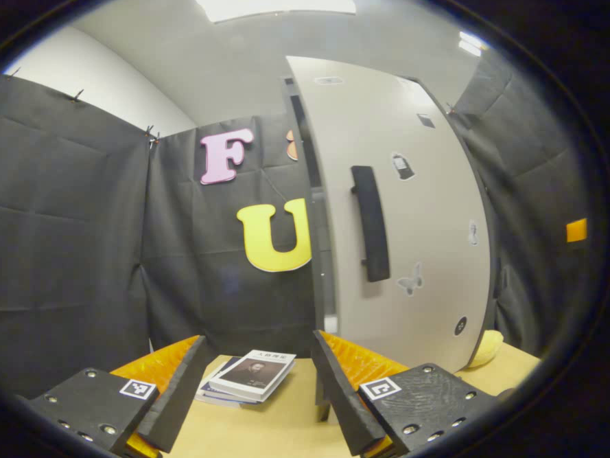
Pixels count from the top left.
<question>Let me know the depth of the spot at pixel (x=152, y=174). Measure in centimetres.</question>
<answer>Looks like 90.5 cm.</answer>
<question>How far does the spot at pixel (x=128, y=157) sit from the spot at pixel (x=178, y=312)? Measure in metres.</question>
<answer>Just about 0.918 m.</answer>
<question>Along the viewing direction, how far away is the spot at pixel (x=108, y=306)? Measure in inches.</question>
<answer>Somewhere near 21.4 in.</answer>
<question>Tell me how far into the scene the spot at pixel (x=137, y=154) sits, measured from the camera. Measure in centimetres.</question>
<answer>Roughly 84.6 cm.</answer>
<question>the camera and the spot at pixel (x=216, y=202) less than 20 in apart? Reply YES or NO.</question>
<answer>NO.</answer>
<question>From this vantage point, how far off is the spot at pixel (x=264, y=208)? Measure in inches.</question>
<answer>Roughly 35.5 in from the viewpoint.</answer>
